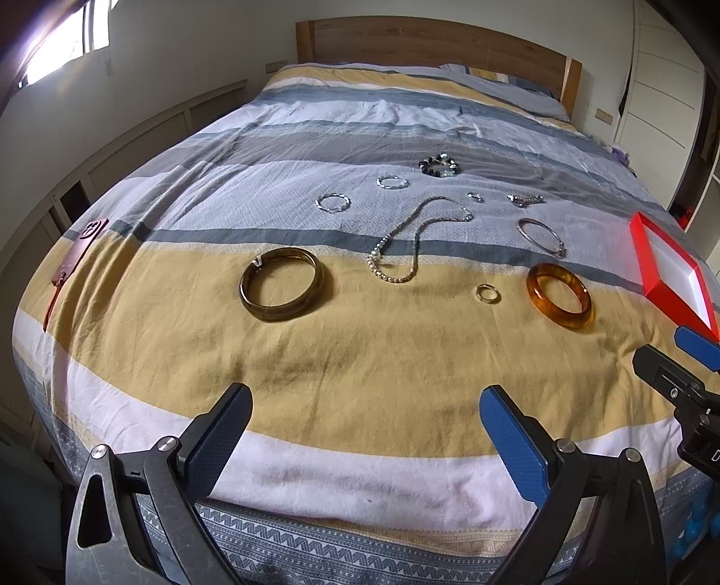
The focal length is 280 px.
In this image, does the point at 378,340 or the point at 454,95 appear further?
the point at 454,95

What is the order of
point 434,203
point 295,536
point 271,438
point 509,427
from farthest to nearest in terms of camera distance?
point 434,203
point 271,438
point 295,536
point 509,427

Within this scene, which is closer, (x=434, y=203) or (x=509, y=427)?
(x=509, y=427)

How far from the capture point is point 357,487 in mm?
130

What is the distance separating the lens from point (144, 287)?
0.760 feet

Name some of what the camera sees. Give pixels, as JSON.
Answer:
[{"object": "bead necklace", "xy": [375, 256]}, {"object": "amber bangle", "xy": [559, 296]}, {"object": "small gold ring", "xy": [487, 294]}, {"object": "dark brown bangle", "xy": [282, 285]}, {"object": "red box", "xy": [671, 275]}, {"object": "thin silver bangle", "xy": [540, 235]}]

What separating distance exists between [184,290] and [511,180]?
48.5cm

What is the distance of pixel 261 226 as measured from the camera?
281 millimetres

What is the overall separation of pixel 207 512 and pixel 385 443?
0.12 metres

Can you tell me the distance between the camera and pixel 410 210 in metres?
0.30

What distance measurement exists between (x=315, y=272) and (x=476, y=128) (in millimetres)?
644

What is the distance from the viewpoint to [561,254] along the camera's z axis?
0.872 feet

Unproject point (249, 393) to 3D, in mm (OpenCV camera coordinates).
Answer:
(-48, 36, 105)

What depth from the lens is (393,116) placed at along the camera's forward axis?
1.933 feet

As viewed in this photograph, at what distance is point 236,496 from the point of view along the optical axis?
12.0 cm

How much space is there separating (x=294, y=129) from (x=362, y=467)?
2.072 ft

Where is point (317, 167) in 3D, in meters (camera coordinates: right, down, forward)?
(-0.071, -0.208, 0.374)

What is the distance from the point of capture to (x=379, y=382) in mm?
175
